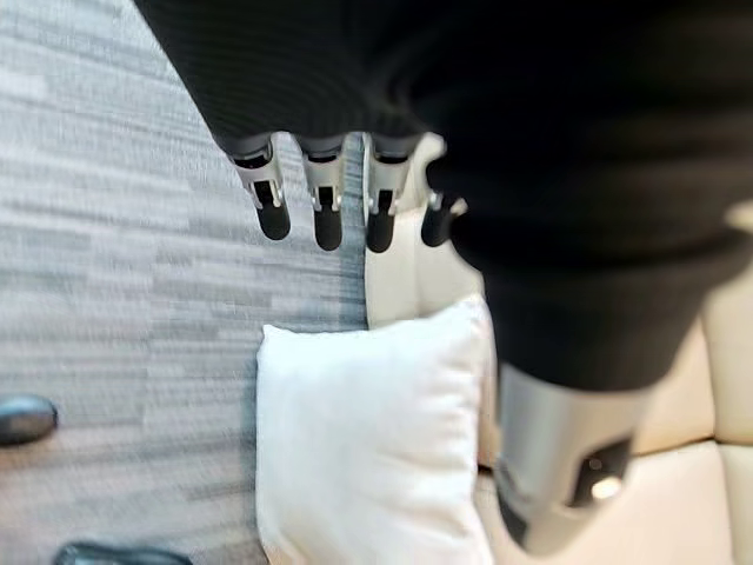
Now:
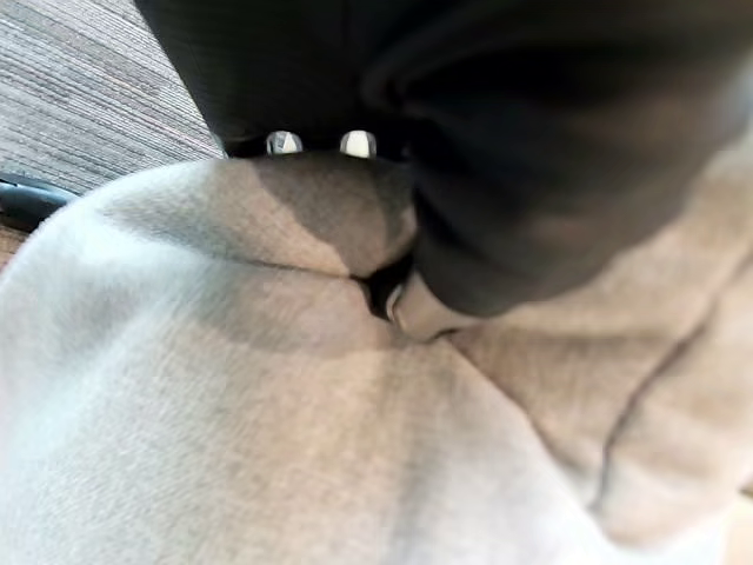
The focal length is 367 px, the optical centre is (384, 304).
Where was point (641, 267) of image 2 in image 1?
out of view
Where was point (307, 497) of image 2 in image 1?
out of view
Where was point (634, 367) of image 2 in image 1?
out of view
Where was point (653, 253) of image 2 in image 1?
out of view
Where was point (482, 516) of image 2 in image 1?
out of view
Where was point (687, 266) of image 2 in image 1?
out of view
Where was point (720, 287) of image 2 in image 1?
out of view
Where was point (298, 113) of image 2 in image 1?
on the gripper
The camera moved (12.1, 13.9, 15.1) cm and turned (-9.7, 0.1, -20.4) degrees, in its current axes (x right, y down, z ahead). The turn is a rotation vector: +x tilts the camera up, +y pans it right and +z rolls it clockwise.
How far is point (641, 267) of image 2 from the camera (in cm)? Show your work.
Match in image 1: out of view, so can't triangulate
Depth by eye ≈ 7.4 cm
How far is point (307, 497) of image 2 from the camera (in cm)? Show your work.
Match in image 1: out of view, so can't triangulate
Depth by eye ≈ 7.6 cm
